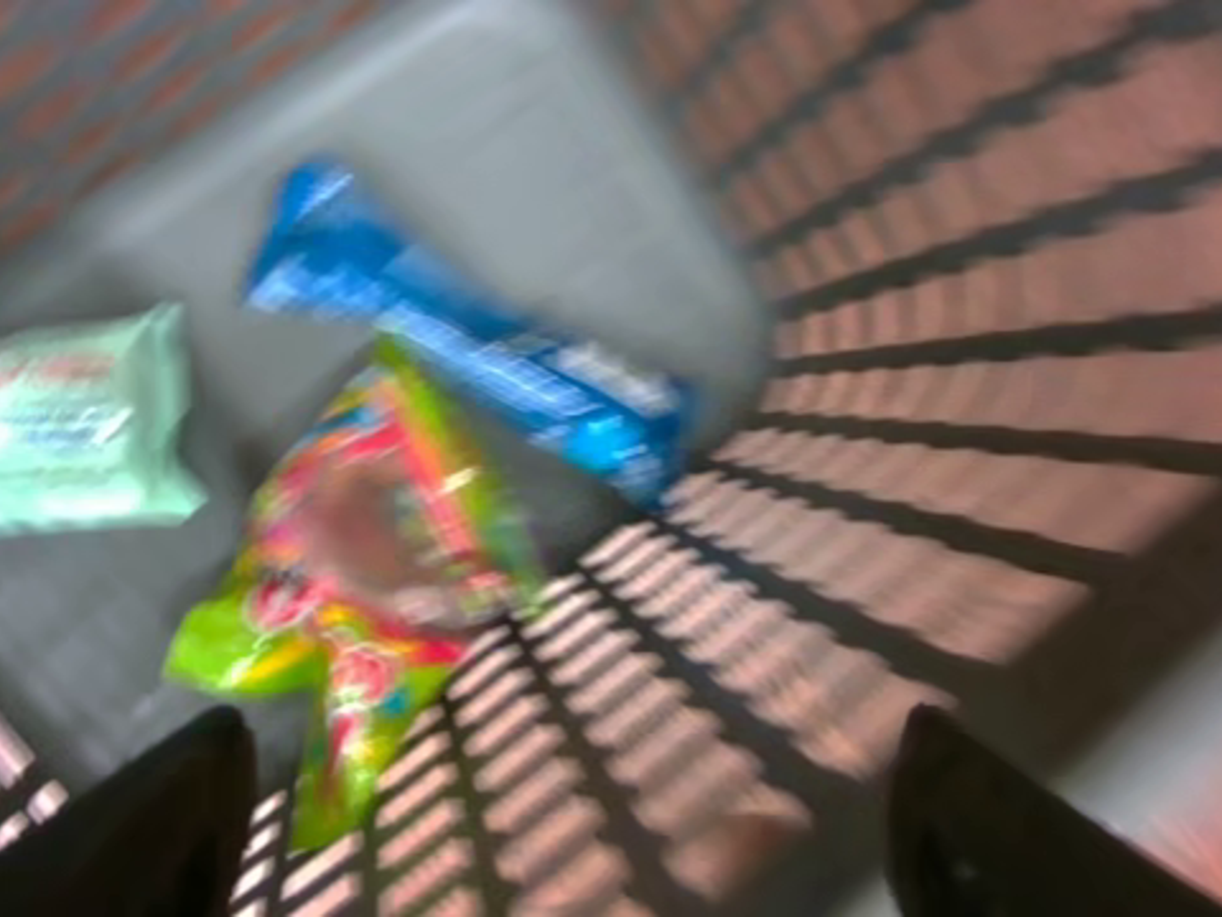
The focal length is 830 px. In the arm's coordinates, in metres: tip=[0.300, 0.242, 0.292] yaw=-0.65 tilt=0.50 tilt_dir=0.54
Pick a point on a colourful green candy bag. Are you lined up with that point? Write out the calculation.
Colourful green candy bag: at (385, 561)
Going straight down, the gripper lands at: (438, 547)
Offset right in the picture ≈ -0.020 m
Offset up in the picture ≈ -0.005 m
Picture right, in the arm's axes = (cos(yaw), sin(yaw)) = (cos(-0.65), sin(-0.65)) = (0.796, -0.605)
Picture up, in the arm's axes = (-sin(yaw), cos(yaw)) = (0.605, 0.796)
Move = offset right × picture right + offset up × picture up = -0.020 × (0.796, -0.605) + (-0.005) × (0.605, 0.796) = (-0.019, 0.008) m
Goal = tip + move = (0.300, 0.242) + (-0.019, 0.008) = (0.281, 0.250) m
Length of the move = √((-0.019)² + 0.008²) = 0.021 m
Lined up (within 0.02 m)? 0.021 ≥ 0.02, so no
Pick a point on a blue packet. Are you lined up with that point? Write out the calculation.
Blue packet: at (344, 268)
Going straight down, the gripper lands at: (438, 547)
Offset right in the picture ≈ -0.038 m
Offset up in the picture ≈ 0.112 m
Picture right, in the arm's axes = (cos(yaw), sin(yaw)) = (cos(-0.65), sin(-0.65)) = (0.796, -0.605)
Picture up, in the arm's axes = (-sin(yaw), cos(yaw)) = (0.605, 0.796)
Move = offset right × picture right + offset up × picture up = -0.038 × (0.796, -0.605) + 0.112 × (0.605, 0.796) = (0.038, 0.112) m
Goal = tip + move = (0.300, 0.242) + (0.038, 0.112) = (0.338, 0.354) m
Length of the move = √(0.038² + 0.112²) = 0.118 m
Lined up (within 0.02 m)? 0.118 ≥ 0.02, so no
